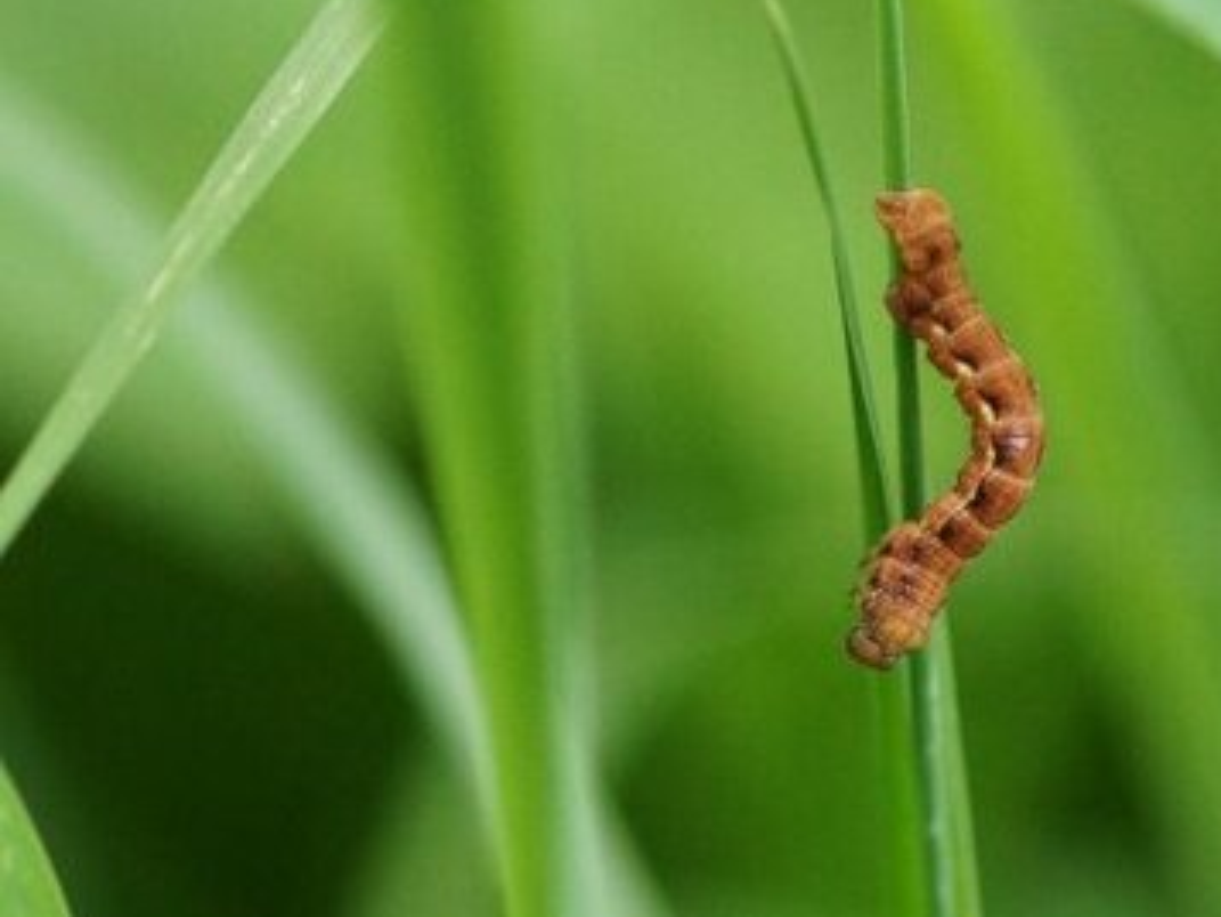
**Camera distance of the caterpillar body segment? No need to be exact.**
~20 cm

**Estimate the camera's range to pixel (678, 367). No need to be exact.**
~25 cm

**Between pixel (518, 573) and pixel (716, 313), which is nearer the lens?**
Pixel (518, 573)

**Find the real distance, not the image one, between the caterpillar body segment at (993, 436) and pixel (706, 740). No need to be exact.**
~5 cm

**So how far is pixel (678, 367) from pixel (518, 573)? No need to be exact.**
~11 cm

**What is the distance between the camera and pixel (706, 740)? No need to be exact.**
~25 cm

